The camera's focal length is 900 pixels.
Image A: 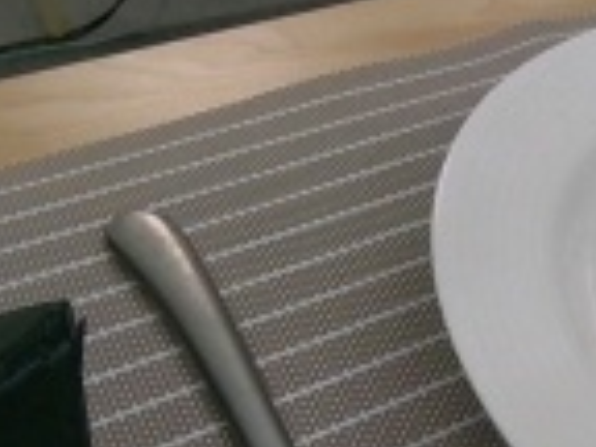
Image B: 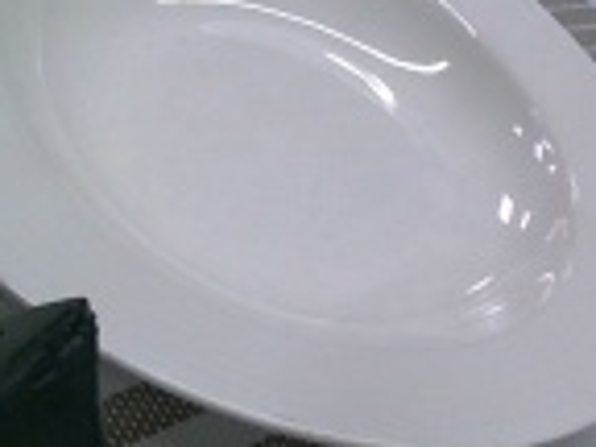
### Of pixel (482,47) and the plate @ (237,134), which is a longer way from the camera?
Pixel (482,47)

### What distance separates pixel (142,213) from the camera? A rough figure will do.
21 centimetres

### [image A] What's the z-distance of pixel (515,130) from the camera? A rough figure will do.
24 centimetres

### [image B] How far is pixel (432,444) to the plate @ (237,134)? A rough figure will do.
11 centimetres

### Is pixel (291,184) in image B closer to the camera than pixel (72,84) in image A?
Yes

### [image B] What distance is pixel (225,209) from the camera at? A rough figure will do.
22 centimetres

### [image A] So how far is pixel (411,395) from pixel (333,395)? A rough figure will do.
2 centimetres

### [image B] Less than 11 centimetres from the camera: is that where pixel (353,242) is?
No

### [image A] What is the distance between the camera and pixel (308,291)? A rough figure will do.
24 centimetres

